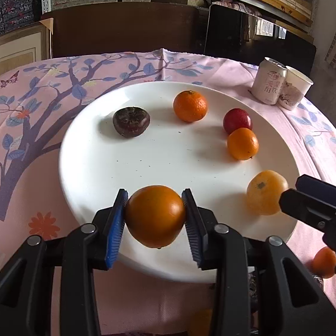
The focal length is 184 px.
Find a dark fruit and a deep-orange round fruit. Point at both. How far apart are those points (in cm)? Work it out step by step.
Dark fruit: at (131, 121), depth ≈ 19.8 cm
Deep-orange round fruit: at (155, 215), depth ≈ 9.2 cm
Gap across the image ≈ 6.9 cm
Depth gap = 19.8 − 9.2 = 10.6 cm
Straight-line distance = √(gap across the image² + depth gap²) = √(6.9² + 10.6²) = 12.6 cm
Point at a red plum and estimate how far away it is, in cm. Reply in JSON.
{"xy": [238, 121], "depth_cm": 20.5}
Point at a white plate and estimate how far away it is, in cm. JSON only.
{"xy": [171, 162], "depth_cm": 19.2}
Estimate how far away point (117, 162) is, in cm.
18.5
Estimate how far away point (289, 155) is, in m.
0.176
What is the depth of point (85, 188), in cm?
14.4
